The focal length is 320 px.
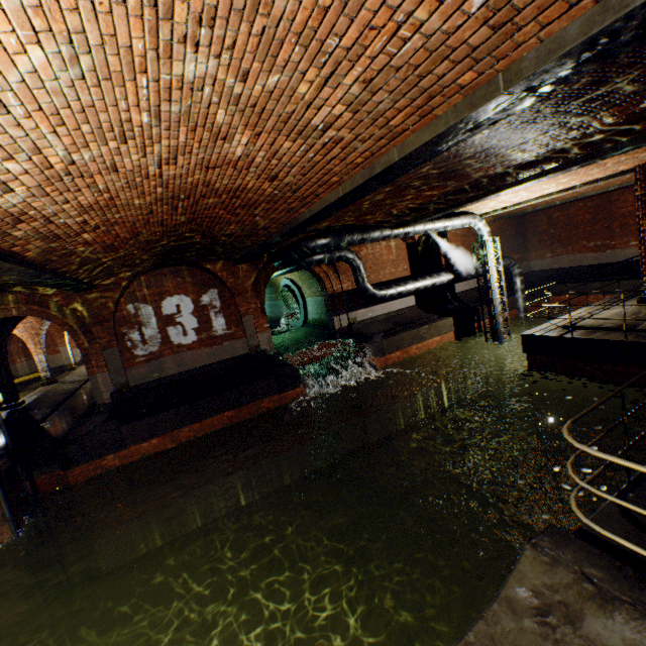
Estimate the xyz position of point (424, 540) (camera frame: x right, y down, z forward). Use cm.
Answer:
(315, 675, 1002)

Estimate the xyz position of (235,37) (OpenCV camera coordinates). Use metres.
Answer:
(-0.55, -1.79, 2.02)

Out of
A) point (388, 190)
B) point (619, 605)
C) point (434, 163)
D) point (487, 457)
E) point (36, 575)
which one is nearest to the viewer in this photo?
point (619, 605)

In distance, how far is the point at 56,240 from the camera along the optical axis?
16.2 feet

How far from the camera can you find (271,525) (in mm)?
11188

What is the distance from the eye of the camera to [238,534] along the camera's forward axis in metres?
11.0

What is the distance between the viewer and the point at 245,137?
3.30 metres

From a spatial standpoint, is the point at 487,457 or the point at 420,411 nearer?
the point at 487,457

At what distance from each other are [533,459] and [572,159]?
9742 millimetres

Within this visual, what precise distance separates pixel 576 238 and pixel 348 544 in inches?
821

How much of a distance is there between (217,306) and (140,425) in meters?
5.17

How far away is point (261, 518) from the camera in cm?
1145

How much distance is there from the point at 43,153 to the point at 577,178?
1290 centimetres

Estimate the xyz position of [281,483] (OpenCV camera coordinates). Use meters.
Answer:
(-1.60, 6.16, 12.35)

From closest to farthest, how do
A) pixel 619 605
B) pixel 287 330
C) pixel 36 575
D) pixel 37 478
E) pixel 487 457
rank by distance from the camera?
pixel 619 605 < pixel 36 575 < pixel 37 478 < pixel 487 457 < pixel 287 330

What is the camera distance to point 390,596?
8.39 meters

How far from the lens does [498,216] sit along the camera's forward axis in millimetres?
17984

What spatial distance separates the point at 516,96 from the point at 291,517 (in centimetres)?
1265

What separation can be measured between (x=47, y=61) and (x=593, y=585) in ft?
17.7

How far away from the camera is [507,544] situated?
366 inches

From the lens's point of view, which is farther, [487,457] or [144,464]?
[487,457]

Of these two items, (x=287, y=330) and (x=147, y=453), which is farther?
(x=287, y=330)

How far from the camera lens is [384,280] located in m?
16.8
